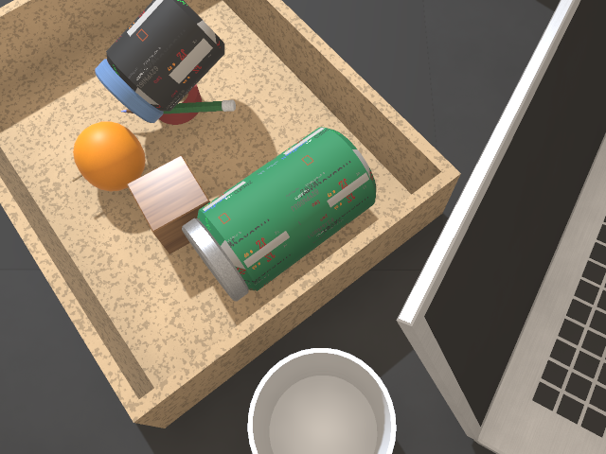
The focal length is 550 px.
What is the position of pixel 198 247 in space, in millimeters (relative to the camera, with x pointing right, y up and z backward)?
(-78, -15, -407)

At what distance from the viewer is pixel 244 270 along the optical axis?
41.2cm

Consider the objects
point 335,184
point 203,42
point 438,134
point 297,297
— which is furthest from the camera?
point 438,134

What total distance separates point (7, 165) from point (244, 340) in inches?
11.70

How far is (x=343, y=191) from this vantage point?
0.428m

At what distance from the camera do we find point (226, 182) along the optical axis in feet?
1.692

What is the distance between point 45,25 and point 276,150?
0.267m

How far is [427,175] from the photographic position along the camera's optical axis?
453 millimetres

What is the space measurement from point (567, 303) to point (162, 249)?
1.145 ft

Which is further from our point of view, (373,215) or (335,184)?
(373,215)

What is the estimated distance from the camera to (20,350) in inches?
18.29

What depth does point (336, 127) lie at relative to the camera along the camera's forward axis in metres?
0.534

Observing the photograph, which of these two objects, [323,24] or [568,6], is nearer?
[568,6]

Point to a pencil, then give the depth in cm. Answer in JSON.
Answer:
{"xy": [200, 107], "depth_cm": 51.1}

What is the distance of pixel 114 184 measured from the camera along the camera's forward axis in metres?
0.481

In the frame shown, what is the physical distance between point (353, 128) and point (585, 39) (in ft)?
0.707

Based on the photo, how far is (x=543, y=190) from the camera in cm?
37.1

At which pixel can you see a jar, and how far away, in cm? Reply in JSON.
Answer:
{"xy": [159, 59], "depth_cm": 45.0}

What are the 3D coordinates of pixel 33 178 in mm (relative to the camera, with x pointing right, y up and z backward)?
(-259, 47, -526)

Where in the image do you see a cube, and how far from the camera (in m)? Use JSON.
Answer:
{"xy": [169, 200], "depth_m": 0.452}
